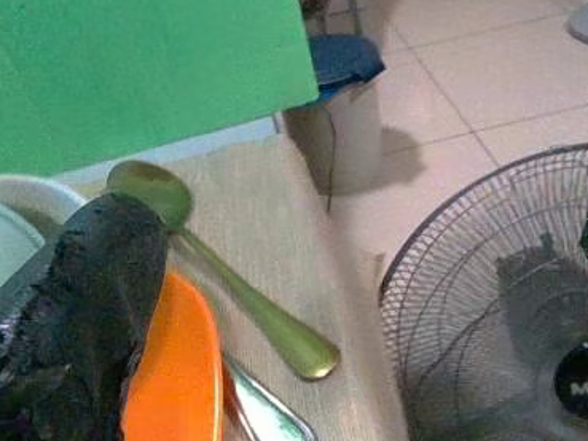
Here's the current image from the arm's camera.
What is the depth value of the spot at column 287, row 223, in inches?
13.5 inches, roughly.

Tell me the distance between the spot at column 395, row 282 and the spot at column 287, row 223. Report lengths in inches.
About 13.6 inches, straight-line.

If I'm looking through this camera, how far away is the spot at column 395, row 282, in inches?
The depth is 26.2 inches.

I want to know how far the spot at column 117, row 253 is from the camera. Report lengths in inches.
Maybe 3.3 inches.

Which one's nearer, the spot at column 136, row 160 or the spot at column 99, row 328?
The spot at column 99, row 328, I think.

